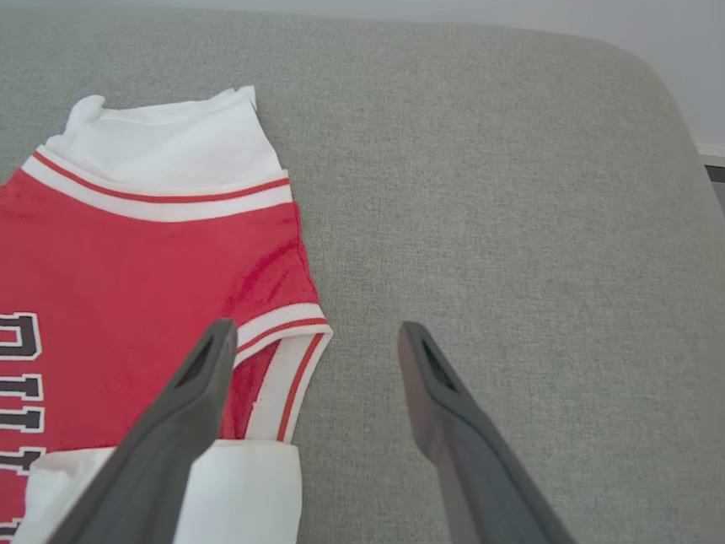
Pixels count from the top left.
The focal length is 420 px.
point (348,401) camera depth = 0.205 m
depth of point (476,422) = 0.076 m
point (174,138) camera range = 0.245 m
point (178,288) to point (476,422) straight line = 0.184 m
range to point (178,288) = 0.215 m
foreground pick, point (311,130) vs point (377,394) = point (377,394)
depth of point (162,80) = 0.276 m
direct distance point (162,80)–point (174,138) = 0.065 m
